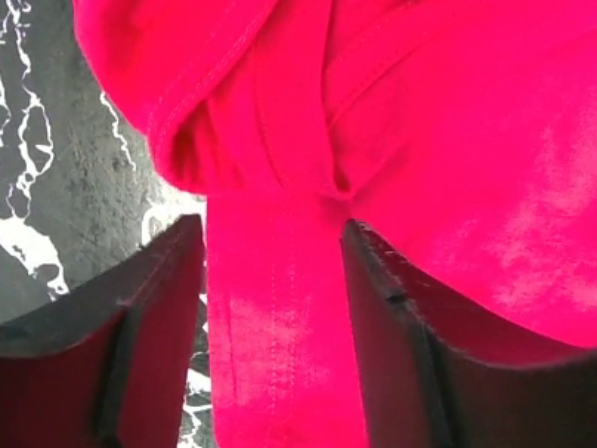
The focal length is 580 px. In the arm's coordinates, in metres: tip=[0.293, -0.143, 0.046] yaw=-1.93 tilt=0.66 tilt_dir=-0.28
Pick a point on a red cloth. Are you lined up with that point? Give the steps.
Red cloth: at (328, 15)
Where the gripper would land if lowered straight down: (277, 213)
Offset right in the image ~ 0.014 m
Offset up in the image ~ 0.057 m
Image right, in the arm's axes = (cos(yaw), sin(yaw)) = (cos(-1.93), sin(-1.93)) = (-0.352, -0.936)
Image up, in the arm's axes = (-sin(yaw), cos(yaw)) = (0.936, -0.352)
Move = offset right * image right + offset up * image up = 0.014 * (-0.352, -0.936) + 0.057 * (0.936, -0.352) = (0.048, -0.033) m
New position = tip + move = (0.293, -0.143) + (0.048, -0.033) = (0.341, -0.176) m
Distance to move = sqrt(0.048**2 + (-0.033)**2) = 0.058 m
Lined up (within 0.02 m)? 0.058 >= 0.02, so no
